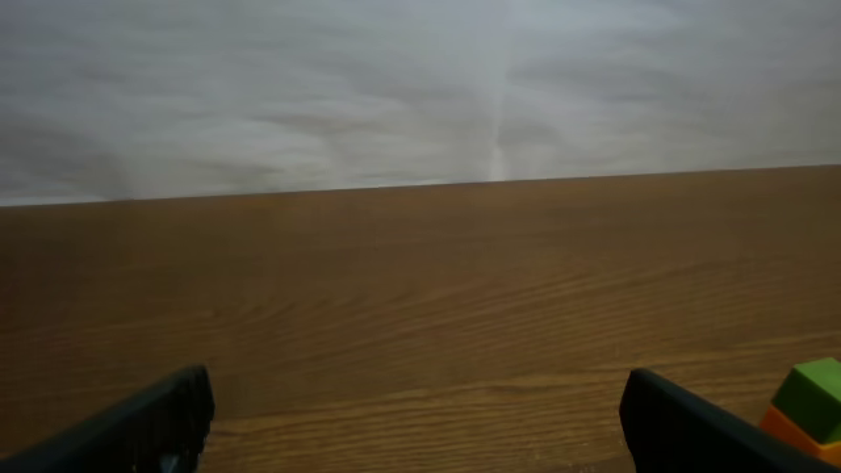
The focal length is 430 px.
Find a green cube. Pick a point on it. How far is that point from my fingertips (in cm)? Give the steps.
Where the fingertips would meet: at (413, 394), depth ≈ 9.7 cm
Green cube: at (807, 400), depth ≈ 20.8 cm
Forward = object depth - fingertip depth = 20.8 - 9.7 = 11.1 cm
Right of the fingertips ≈ 19.4 cm
Down from the fingertips ≈ 4.4 cm
Distance = √(forward² + right² + down²) = √(11.1² + 19.4² + 4.4²) = 22.8 cm
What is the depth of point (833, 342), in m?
0.374
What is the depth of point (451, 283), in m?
0.437
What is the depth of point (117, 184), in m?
0.576
